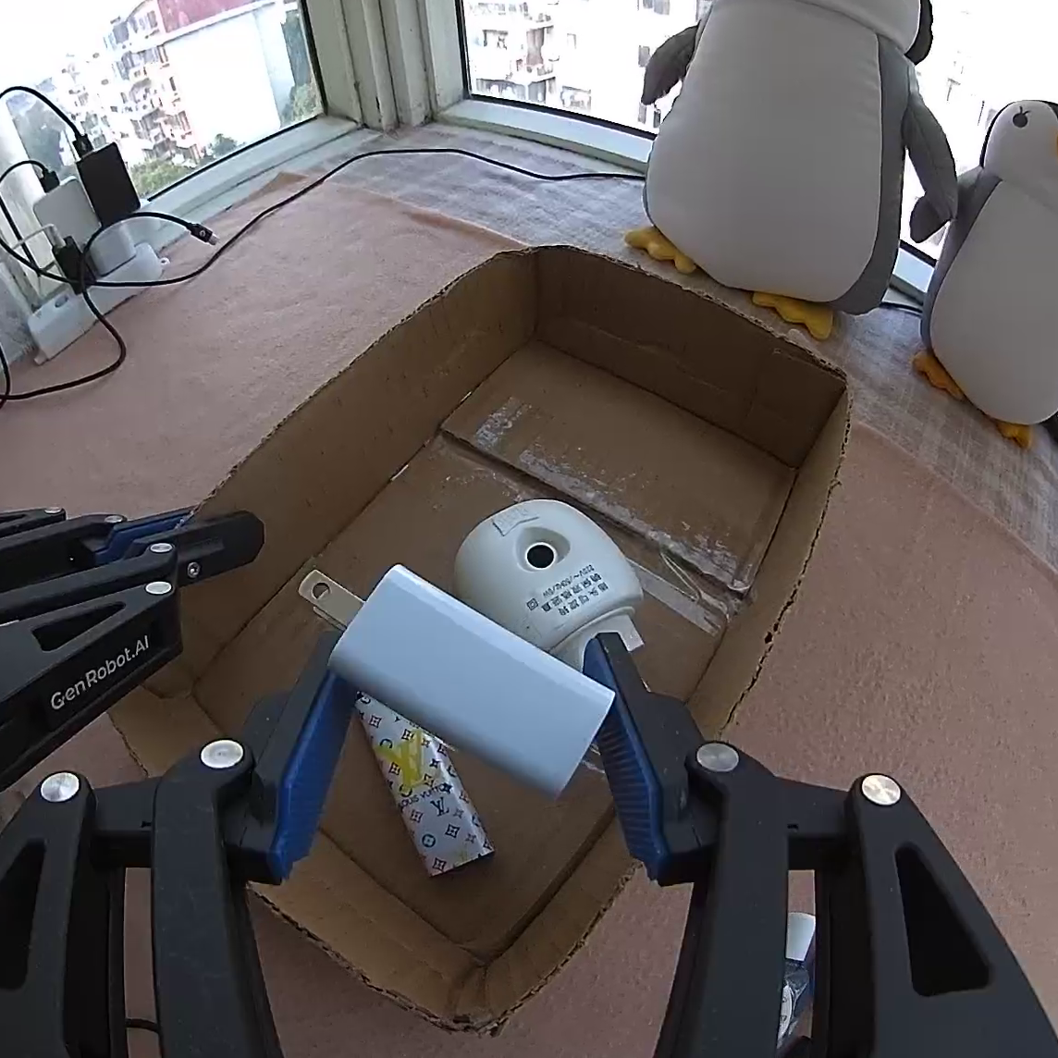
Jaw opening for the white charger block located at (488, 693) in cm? 2.1
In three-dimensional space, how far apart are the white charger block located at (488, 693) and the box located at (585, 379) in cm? 21.2
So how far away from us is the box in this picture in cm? 27.4
